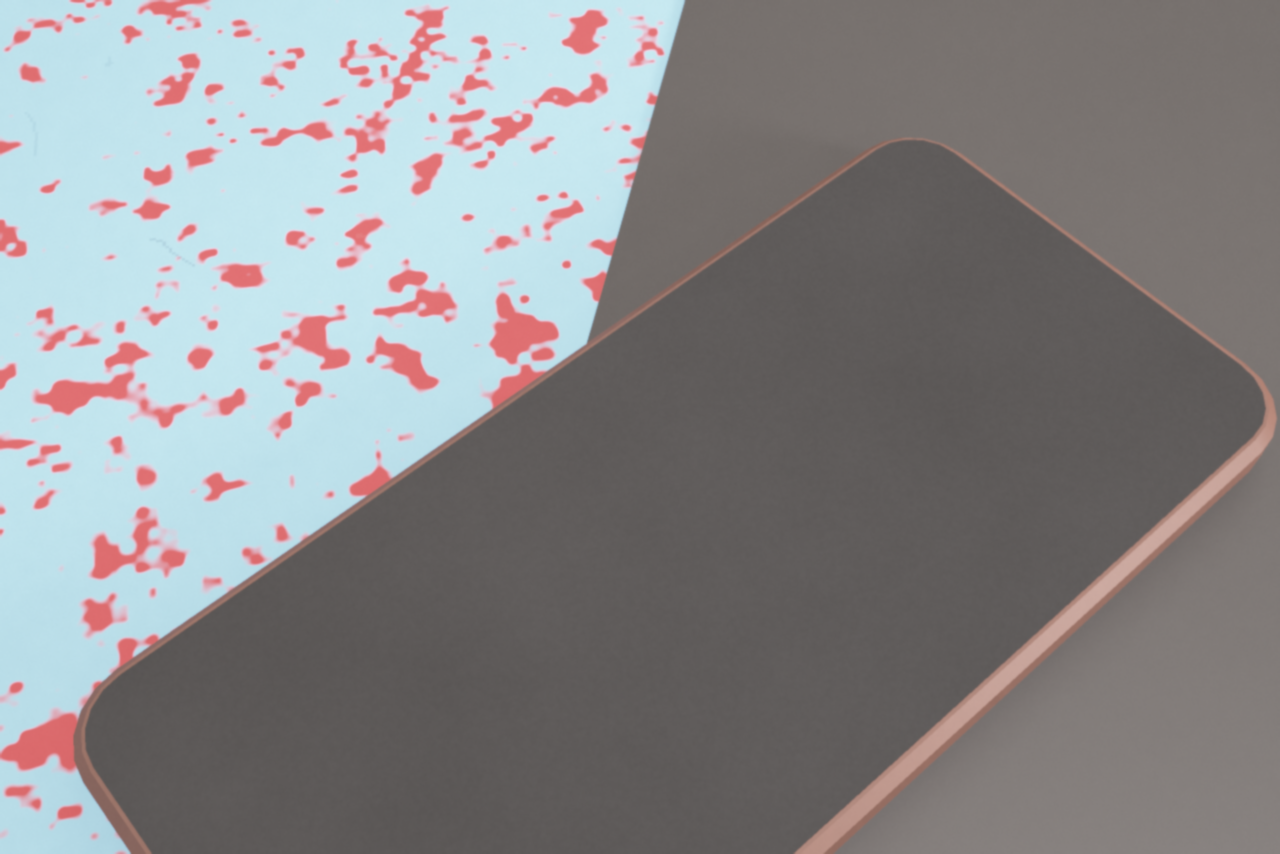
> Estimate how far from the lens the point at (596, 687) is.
about 18.1 centimetres
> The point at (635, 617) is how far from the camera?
about 18.6 centimetres
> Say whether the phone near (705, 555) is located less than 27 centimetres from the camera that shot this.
yep
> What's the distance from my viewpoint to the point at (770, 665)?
about 18.2 centimetres
